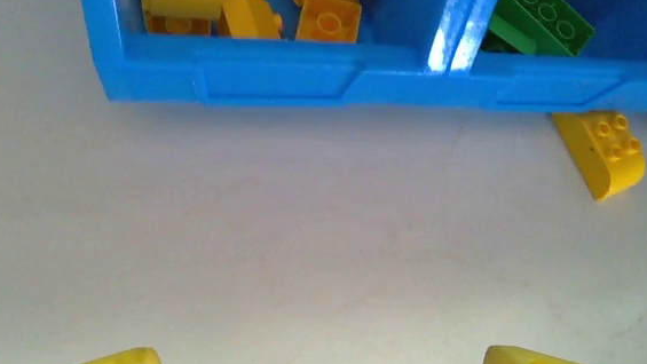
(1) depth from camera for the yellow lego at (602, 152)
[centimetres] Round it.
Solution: roughly 27 centimetres
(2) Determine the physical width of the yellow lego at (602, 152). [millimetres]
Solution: roughly 38 millimetres
